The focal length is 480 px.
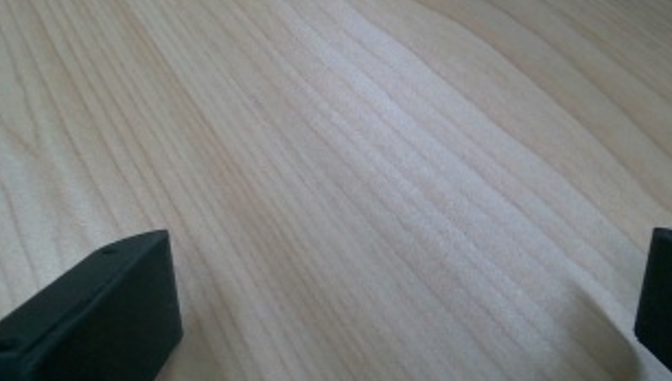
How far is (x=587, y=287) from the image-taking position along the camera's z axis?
0.14 meters

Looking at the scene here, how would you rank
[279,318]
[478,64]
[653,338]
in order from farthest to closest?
[478,64]
[279,318]
[653,338]

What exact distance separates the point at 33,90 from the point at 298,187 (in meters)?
0.10

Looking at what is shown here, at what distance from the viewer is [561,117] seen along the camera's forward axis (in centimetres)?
17.3

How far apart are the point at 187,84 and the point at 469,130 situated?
102mm

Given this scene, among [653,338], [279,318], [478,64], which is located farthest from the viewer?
[478,64]

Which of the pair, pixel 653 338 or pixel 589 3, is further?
pixel 589 3

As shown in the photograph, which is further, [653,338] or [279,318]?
[279,318]

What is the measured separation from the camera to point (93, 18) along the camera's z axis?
0.619ft

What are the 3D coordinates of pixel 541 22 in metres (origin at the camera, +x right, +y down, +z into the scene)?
(0.086, -0.070, 0.196)

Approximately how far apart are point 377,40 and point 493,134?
2.32 inches

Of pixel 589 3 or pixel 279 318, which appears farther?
pixel 589 3

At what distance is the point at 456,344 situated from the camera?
5.19 inches

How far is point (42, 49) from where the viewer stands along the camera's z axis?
18.1cm

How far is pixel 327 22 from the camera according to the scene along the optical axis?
19.1 cm

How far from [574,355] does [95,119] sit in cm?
17.0

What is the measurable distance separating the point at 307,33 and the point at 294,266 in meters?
0.10

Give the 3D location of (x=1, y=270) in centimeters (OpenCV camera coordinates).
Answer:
(-9.6, 2.3, 14.0)

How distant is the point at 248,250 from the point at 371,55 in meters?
0.09

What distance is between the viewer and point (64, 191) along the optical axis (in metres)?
0.15

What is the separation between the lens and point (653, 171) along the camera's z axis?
0.16 metres

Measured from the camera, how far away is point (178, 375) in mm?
119

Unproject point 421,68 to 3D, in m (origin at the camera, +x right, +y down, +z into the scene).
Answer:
(0.033, -0.046, 0.182)
